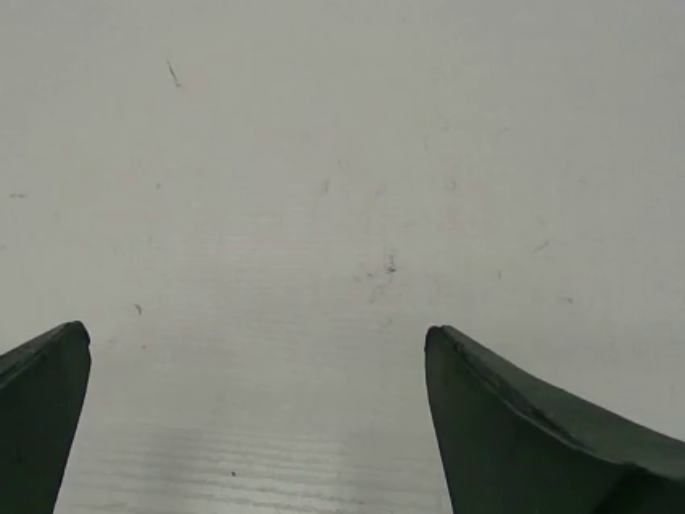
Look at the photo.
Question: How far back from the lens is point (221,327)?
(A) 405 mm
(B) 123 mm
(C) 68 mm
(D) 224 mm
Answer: (D)

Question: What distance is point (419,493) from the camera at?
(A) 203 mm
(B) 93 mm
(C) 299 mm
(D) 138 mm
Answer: (A)

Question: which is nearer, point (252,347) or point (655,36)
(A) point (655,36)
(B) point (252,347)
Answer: (B)

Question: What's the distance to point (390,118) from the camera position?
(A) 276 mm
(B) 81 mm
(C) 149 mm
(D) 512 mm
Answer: (A)

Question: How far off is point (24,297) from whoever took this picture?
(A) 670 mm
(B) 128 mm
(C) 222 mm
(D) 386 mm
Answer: (C)

